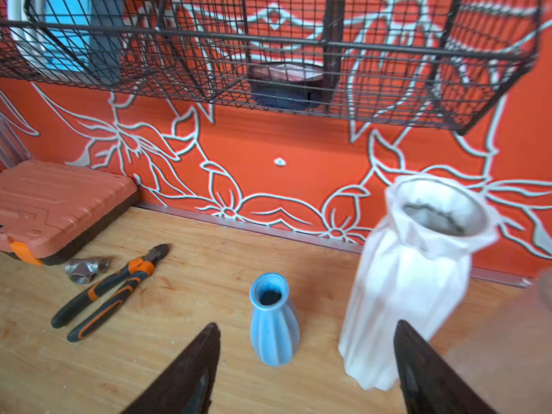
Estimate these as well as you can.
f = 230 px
Is the gripper more to the left than the white vase located at (x=414, y=280) is?
yes
How far ahead of the fingertips is the white vase located at (x=414, y=280), measured along the gripper's pointing direction? Answer in m.
approx. 0.059 m
